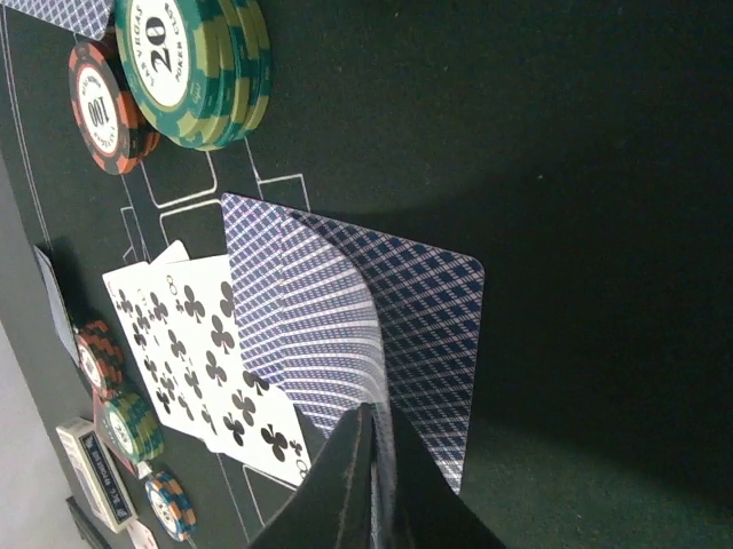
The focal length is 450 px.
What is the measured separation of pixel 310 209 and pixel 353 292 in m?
0.023

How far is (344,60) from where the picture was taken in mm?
89

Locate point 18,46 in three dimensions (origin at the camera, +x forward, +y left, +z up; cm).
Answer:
(20.3, 15.7, 10.5)

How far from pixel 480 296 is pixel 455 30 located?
47 mm

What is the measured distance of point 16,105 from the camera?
0.234m

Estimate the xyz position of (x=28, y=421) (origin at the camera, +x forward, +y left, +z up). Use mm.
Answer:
(623, 470, -205)

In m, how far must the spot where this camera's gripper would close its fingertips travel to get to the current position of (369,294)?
0.030

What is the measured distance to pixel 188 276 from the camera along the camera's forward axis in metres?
0.163

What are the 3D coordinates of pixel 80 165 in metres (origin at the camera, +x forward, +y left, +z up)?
(0.201, 0.127, 0.050)

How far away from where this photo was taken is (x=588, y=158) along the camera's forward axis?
66 mm

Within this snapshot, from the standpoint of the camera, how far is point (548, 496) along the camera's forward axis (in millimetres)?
90

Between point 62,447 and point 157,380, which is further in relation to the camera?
point 62,447

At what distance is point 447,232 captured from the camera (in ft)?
0.283

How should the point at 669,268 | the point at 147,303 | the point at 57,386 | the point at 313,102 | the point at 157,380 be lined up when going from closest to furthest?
the point at 669,268 → the point at 313,102 → the point at 147,303 → the point at 157,380 → the point at 57,386

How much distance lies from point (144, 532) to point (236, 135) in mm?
396

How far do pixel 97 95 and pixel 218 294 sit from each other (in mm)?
72

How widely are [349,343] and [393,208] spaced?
0.037m

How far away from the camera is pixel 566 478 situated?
3.39 inches

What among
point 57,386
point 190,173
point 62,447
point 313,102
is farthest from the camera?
point 62,447

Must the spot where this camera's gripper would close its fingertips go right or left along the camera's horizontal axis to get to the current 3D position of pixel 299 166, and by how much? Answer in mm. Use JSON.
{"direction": "left", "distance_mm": 18}

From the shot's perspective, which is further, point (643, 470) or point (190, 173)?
point (190, 173)

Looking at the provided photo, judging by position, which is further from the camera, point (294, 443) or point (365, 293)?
point (294, 443)

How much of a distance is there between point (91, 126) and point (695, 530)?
18.6 cm

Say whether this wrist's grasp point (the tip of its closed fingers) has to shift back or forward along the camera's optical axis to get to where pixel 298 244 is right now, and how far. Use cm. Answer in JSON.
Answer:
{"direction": "forward", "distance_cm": 1.9}

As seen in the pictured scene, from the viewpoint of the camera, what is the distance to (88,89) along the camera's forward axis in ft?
0.458

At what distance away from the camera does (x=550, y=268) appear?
75 mm

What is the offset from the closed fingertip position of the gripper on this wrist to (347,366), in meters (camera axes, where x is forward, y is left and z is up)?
(0.019, 0.006, 0.010)
